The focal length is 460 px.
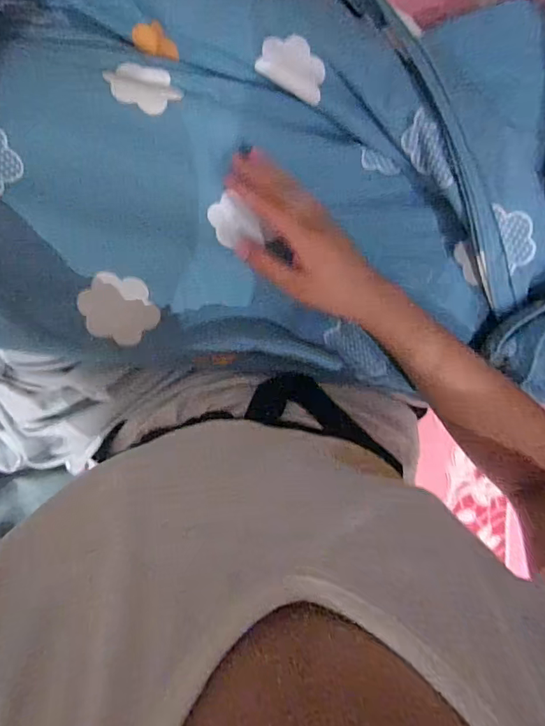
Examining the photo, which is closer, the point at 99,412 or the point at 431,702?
the point at 431,702

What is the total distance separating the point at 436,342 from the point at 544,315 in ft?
0.383

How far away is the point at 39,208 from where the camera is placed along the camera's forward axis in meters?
0.338

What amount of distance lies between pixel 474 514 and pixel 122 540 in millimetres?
587

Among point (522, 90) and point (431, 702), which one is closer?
point (431, 702)

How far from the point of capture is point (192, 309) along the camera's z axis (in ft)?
1.351

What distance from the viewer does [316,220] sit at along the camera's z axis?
0.374 meters

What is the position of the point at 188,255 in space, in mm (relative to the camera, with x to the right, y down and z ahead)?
(-78, -103, 400)

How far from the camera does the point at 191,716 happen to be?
18.3 centimetres

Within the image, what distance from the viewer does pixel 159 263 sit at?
390mm

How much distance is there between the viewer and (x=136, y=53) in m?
0.371

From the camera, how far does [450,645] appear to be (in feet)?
0.734

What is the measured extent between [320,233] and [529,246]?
0.173m

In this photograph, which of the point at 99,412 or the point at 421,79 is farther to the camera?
the point at 99,412

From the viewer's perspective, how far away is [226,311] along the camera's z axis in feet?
1.386

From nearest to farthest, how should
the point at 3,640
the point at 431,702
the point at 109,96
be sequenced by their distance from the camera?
the point at 3,640, the point at 431,702, the point at 109,96

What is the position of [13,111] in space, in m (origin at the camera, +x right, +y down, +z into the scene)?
(-0.204, -0.199, 0.306)

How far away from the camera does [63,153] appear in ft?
1.088

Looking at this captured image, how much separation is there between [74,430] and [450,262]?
397 mm

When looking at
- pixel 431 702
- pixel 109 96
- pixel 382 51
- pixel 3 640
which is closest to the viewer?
pixel 3 640

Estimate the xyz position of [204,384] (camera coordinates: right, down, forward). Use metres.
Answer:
(-0.065, 0.011, 0.424)

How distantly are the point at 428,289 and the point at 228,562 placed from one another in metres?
0.343

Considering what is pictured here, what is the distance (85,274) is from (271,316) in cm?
17.1
